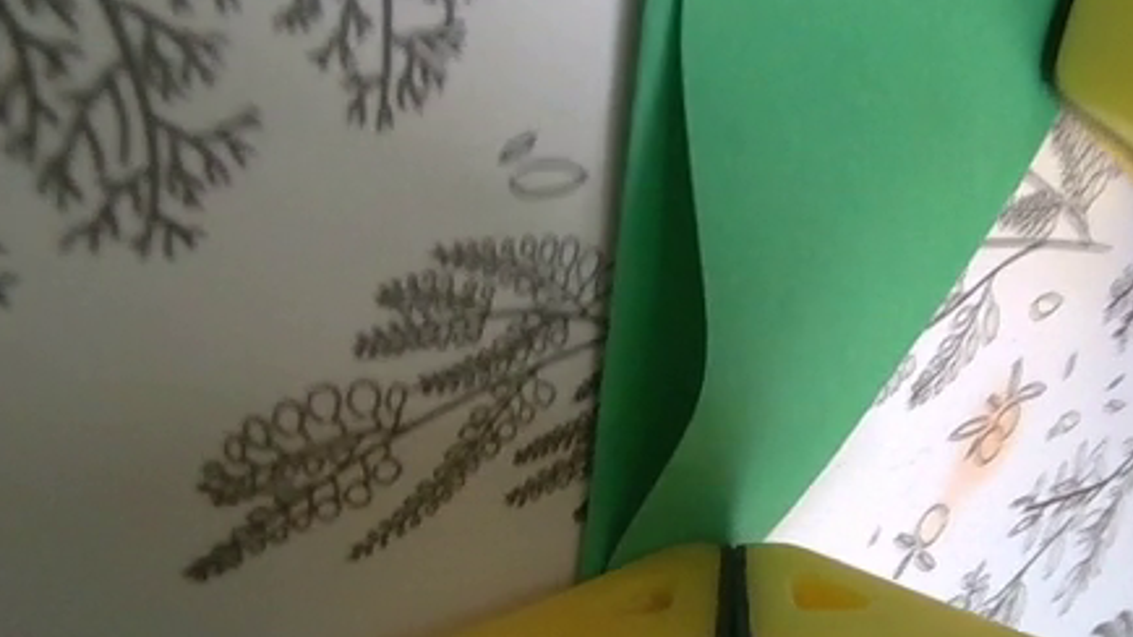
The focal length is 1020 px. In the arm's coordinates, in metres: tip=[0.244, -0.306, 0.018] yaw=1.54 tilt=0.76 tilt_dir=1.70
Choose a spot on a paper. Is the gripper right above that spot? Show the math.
Paper: at (888, 32)
Where the gripper would land: (710, 571)
Offset right in the image ≈ 0.020 m
Offset up in the image ≈ 0.049 m
Image right, in the arm's axes = (cos(yaw), sin(yaw)) = (cos(1.54), sin(1.54)) = (0.031, 1.000)
Image up, in the arm's axes = (-sin(yaw), cos(yaw)) = (-1.000, 0.031)
Move = offset right × image right + offset up × image up = 0.020 × (0.031, 1.000) + 0.049 × (-1.000, 0.031) = (-0.048, 0.022) m
New position = tip + move = (0.244, -0.306) + (-0.048, 0.022) = (0.196, -0.284) m
Distance to move = √((-0.048)² + 0.022²) = 0.053 m
Lined up (within 0.02 m)? 0.053 ≥ 0.02, so no
